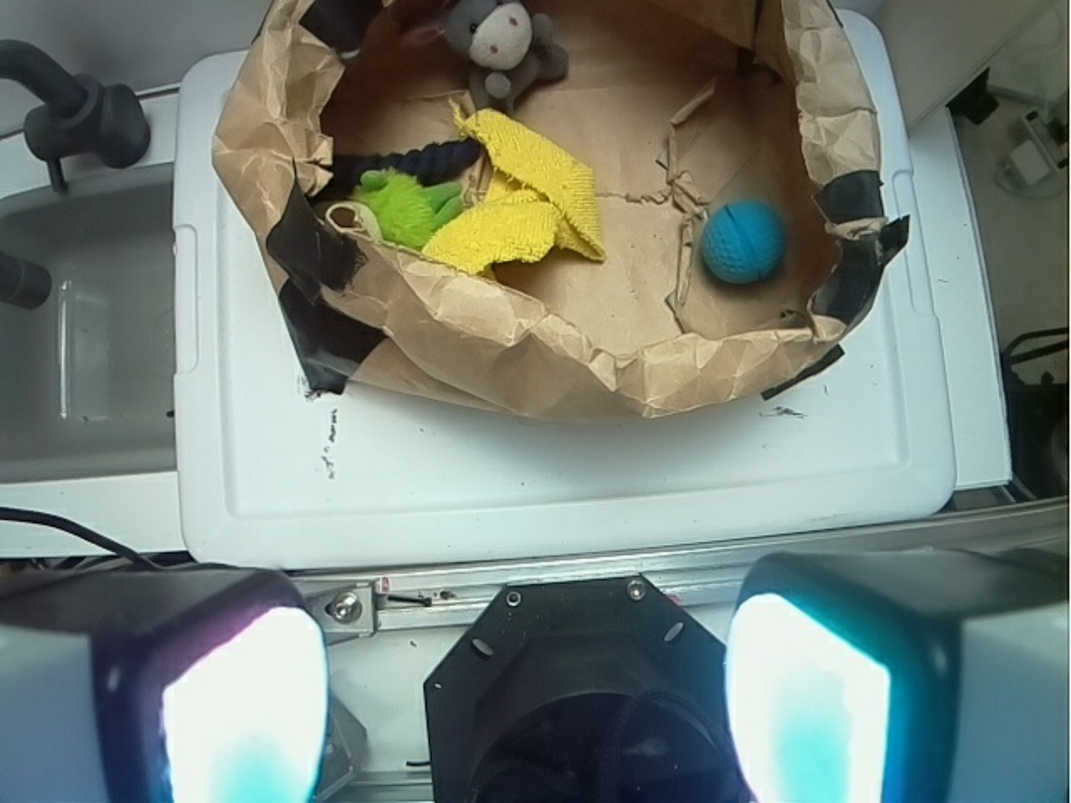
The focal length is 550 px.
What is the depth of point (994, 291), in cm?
29.5
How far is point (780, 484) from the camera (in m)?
0.29
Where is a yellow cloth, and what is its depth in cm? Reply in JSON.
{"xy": [511, 209], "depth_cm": 26.2}
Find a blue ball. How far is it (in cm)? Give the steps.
Pixel: (743, 238)
Edges: (743, 199), (743, 285)
Apparent size = 285 - 199 = 86 px
Real size: about 4.1 cm
Distance from the camera = focal length * real size / apparent size = 550 * 4.1 / 86 = 26.2 cm
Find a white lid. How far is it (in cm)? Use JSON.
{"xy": [553, 467], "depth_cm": 28.9}
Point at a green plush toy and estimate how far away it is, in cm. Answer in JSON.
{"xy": [402, 206], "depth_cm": 27.1}
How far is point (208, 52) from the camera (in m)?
0.30
